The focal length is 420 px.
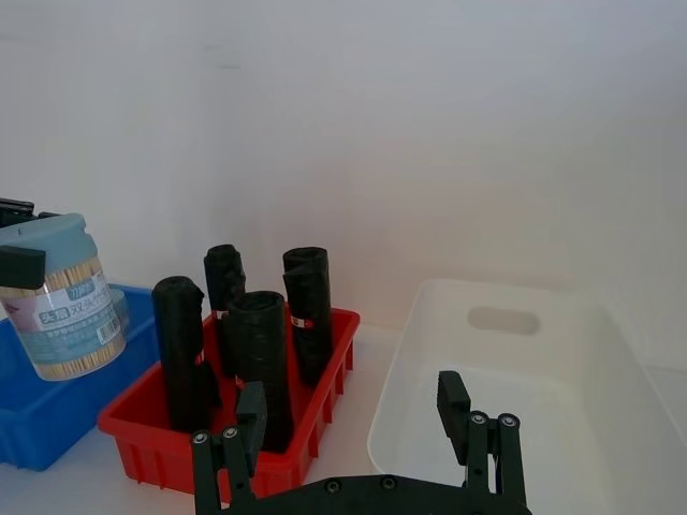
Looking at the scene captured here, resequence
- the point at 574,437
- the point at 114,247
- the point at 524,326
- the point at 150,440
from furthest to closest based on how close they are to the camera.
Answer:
the point at 114,247, the point at 524,326, the point at 574,437, the point at 150,440

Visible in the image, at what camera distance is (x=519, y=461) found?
126 millimetres

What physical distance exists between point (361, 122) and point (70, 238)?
38.6 centimetres

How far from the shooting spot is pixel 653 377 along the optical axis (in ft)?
1.67

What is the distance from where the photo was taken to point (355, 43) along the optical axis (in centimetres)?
49.4

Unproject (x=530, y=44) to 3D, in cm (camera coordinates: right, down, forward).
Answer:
(19.9, -22.6, 44.2)

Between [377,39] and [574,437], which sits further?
[377,39]

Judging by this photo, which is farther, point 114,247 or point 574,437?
point 114,247

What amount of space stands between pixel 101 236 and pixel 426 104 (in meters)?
0.58

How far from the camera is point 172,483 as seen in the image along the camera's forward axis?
36.3 cm

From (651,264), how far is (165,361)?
1.743ft

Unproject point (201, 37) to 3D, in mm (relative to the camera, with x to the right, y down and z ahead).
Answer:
(-183, -289, 546)

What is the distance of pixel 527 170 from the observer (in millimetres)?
486

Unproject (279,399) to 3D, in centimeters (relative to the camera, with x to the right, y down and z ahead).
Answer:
(-5.4, 12.3, 36.5)

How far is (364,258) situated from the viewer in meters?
0.59

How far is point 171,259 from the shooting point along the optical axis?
27.35 inches

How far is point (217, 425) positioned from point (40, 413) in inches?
6.14

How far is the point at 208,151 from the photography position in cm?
60.4

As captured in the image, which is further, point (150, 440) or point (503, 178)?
point (503, 178)

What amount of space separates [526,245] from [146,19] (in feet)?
1.88

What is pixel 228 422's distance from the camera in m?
0.44

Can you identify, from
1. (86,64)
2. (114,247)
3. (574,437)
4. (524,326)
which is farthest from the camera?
(114,247)

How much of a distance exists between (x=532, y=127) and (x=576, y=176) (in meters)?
0.07
